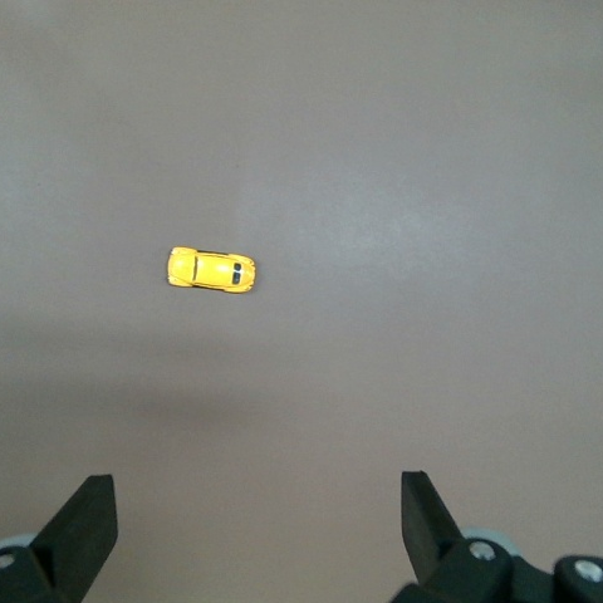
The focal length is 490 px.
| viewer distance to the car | 57 centimetres |
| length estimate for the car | 11 centimetres |
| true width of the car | 4 centimetres |
